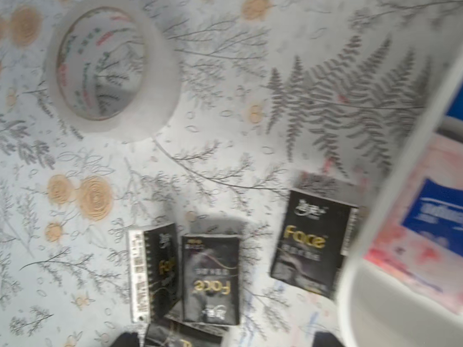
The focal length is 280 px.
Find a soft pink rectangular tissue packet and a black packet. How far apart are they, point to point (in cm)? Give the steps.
Soft pink rectangular tissue packet: at (444, 275), depth ~ 14.0 cm
Black packet: at (211, 295), depth ~ 21.2 cm
Offset across the image ~ 12.5 cm
Depth offset = 21.2 - 14.0 = 7.2 cm
Straight-line distance = sqrt(offset across the image**2 + depth offset**2) = sqrt(12.5**2 + 7.2**2) = 14.4 cm
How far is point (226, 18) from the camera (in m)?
0.234
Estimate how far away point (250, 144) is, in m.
0.229
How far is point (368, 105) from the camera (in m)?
0.208
